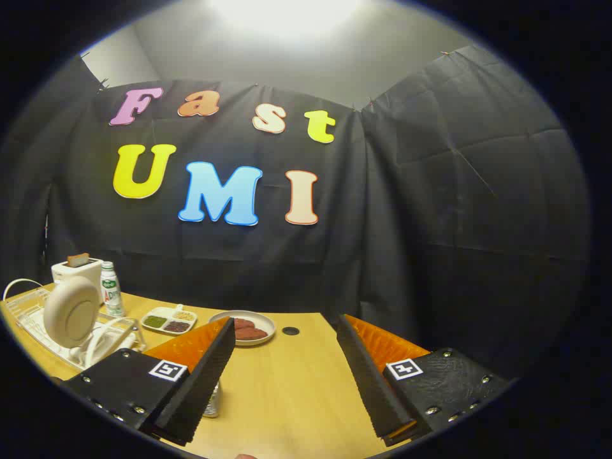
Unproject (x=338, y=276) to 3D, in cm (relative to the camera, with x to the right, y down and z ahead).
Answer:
(16.7, 26.7, 101.5)

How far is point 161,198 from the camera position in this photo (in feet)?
2.39

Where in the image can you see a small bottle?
(111,288)

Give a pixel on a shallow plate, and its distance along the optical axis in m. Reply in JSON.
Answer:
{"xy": [252, 327], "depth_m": 0.493}

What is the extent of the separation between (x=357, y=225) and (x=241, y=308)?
0.73 m

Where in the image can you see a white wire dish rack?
[29, 313]

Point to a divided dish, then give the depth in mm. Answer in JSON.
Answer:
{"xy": [169, 320], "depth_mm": 448}

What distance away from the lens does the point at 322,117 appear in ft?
3.62

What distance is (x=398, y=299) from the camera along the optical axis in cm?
81.7

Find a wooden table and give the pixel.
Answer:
(290,395)

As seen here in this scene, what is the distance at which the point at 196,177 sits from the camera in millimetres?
799

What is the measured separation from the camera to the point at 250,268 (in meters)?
0.86

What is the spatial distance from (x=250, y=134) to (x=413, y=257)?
3.306ft

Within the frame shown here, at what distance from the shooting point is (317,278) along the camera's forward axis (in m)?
0.97

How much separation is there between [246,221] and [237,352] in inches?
24.60

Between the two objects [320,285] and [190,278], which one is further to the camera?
[320,285]

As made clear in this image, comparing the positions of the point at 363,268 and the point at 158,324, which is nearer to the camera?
the point at 158,324

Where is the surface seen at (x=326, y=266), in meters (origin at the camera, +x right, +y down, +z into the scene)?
(0.099, 0.206, 0.997)

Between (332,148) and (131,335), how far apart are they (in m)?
1.26

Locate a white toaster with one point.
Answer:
[67, 271]

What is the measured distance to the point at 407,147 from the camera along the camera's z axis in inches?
33.88

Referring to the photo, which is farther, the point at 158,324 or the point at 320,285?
the point at 320,285

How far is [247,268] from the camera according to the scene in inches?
33.49
